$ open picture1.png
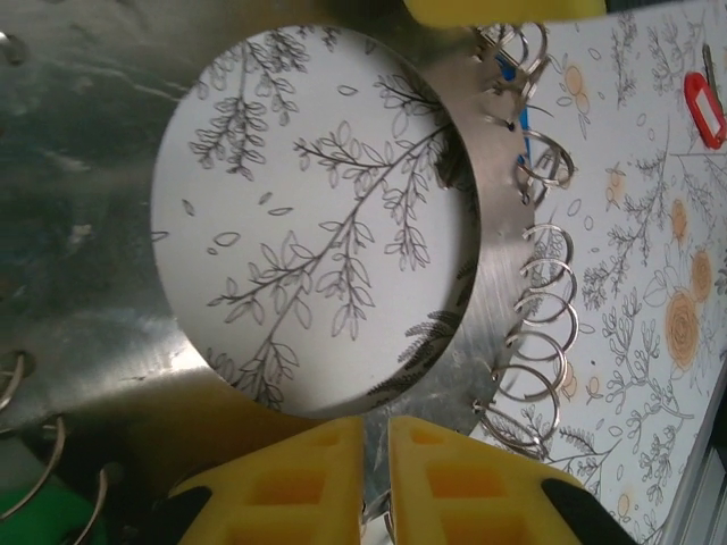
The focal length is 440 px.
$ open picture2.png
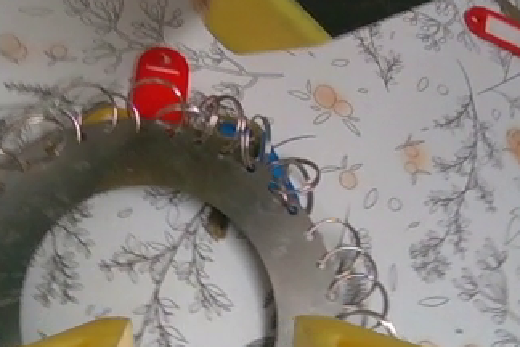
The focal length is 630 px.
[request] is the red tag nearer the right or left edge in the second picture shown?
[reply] right
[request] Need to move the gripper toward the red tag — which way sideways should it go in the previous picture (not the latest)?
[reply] right
